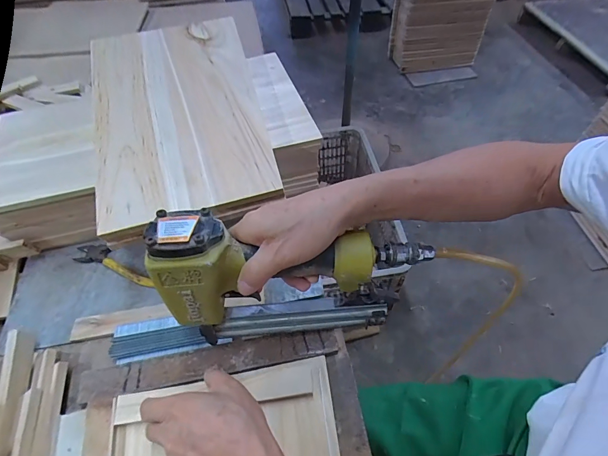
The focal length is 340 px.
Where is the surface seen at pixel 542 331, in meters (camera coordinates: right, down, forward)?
(0.753, 0.326, 1.028)

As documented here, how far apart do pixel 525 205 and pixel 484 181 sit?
5.7 cm

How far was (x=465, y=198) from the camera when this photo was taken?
0.309 meters

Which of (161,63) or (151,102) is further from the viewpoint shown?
(161,63)

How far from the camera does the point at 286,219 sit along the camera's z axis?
278mm

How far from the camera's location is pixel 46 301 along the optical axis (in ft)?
1.491

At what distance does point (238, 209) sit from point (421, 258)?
20.2 centimetres

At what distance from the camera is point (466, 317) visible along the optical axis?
110.0cm

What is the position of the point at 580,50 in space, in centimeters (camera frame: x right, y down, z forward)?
(156.5, -100.6, 186.4)

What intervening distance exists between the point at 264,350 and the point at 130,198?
0.731ft

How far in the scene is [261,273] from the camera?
0.284 m

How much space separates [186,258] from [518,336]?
1104 millimetres

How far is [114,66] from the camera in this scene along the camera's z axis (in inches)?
21.33

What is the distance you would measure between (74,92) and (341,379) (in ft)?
2.435

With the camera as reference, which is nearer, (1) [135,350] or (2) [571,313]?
(1) [135,350]

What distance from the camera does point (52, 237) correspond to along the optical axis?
0.486 m

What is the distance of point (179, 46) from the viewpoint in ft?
1.862

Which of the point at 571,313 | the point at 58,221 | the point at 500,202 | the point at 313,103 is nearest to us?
the point at 500,202

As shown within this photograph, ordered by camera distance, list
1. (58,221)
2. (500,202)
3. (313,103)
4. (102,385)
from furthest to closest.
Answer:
(313,103)
(58,221)
(102,385)
(500,202)

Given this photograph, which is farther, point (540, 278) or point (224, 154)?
point (540, 278)

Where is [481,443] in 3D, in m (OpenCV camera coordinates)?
(0.199, 0.241, 0.364)

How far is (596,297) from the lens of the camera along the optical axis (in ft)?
3.651

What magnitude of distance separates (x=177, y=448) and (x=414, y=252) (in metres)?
0.264
